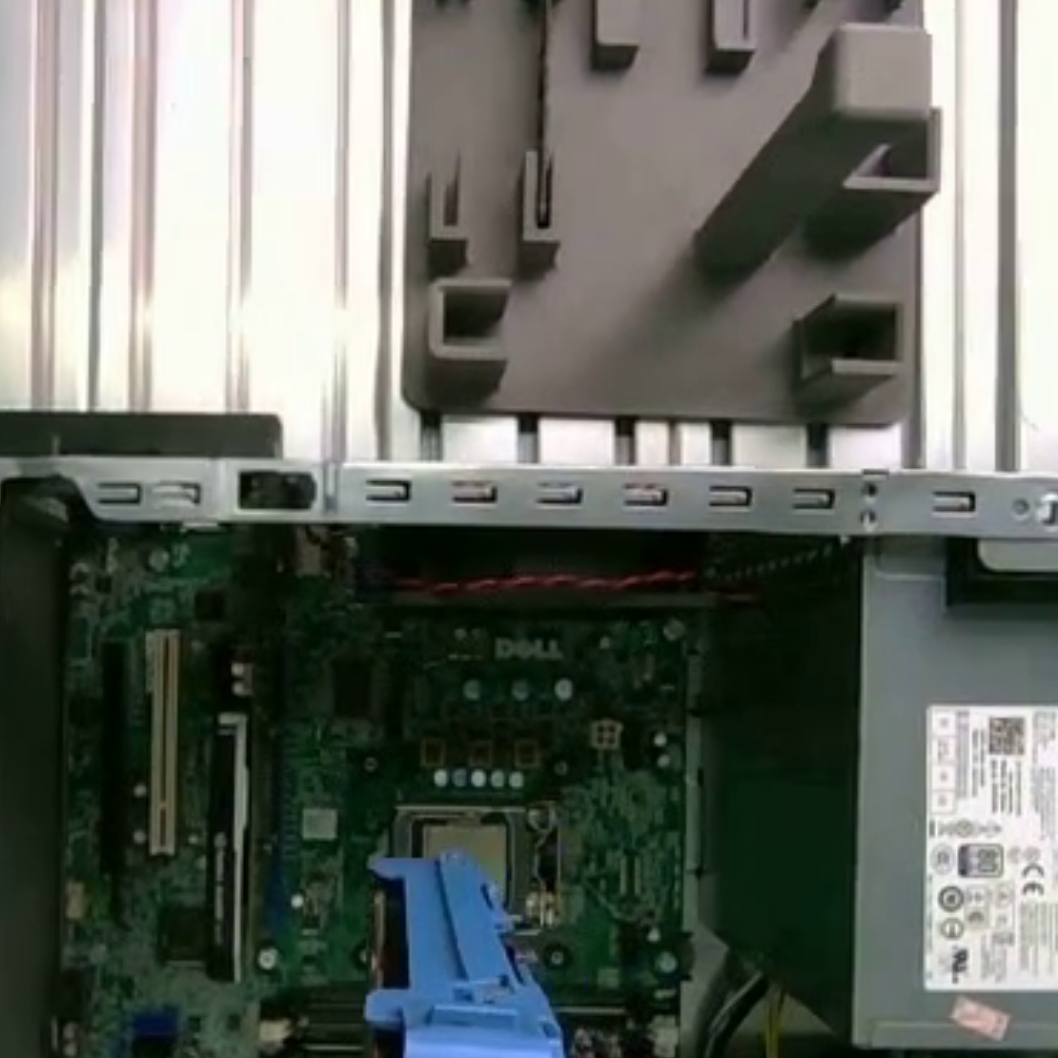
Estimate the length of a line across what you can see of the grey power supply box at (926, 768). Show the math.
Real size ≈ 13.8 cm
Edge pixels: (926, 541), (926, 1047)
Apparent size = 1047 − 541 = 506 px
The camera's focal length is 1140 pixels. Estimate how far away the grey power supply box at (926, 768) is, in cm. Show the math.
Depth = focal length × real size / apparent size = 1140 × 13.8 / 506 = 31.1 cm
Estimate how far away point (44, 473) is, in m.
0.289
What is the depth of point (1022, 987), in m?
0.305
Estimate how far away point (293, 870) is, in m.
0.443
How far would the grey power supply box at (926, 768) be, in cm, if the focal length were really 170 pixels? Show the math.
Depth = focal length × real size / apparent size = 170 × 13.8 / 506 = 4.6 cm
